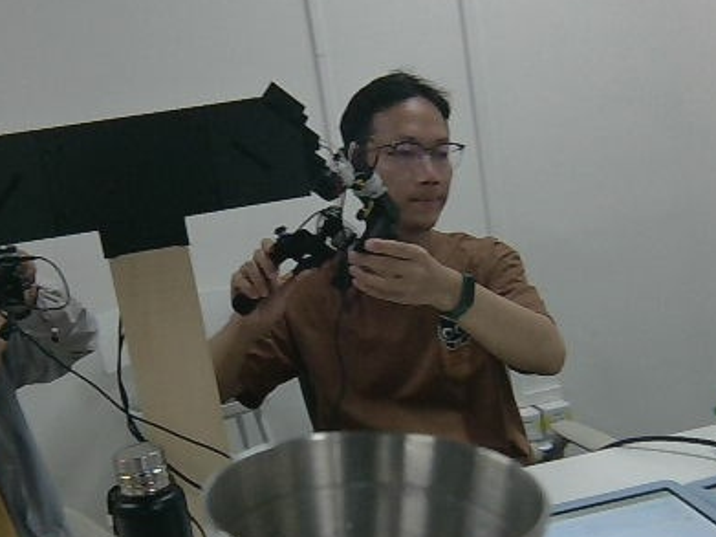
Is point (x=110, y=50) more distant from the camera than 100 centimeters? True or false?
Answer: True.
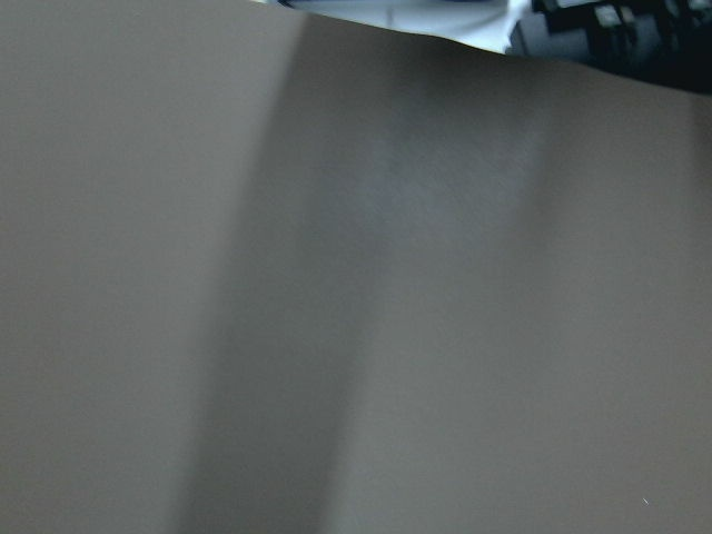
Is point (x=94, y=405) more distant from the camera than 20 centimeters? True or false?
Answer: True.
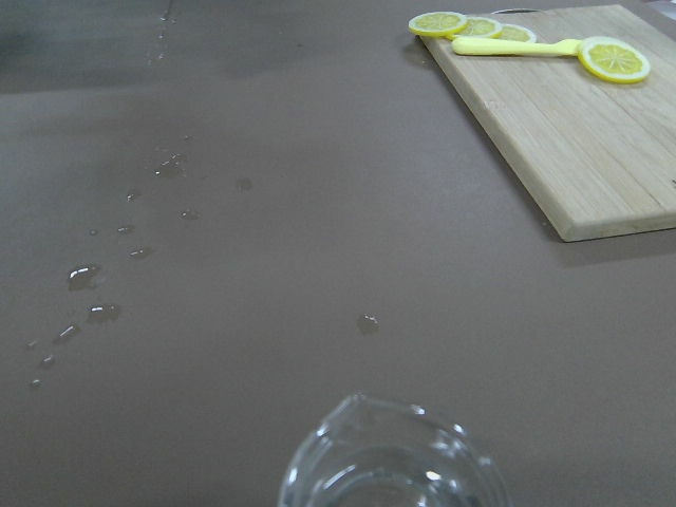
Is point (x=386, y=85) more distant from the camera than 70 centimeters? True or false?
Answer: False.
